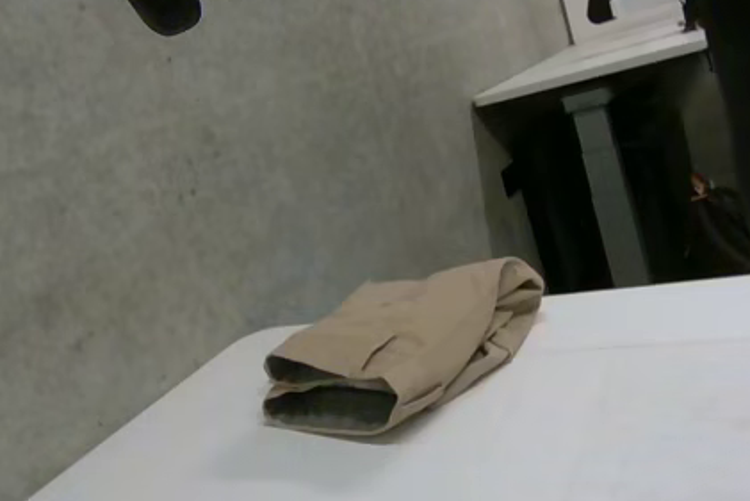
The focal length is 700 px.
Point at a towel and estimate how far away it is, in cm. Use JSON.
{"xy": [405, 346], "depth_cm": 57.1}
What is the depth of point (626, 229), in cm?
171.4
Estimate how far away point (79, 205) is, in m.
0.764
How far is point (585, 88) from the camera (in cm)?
169.1
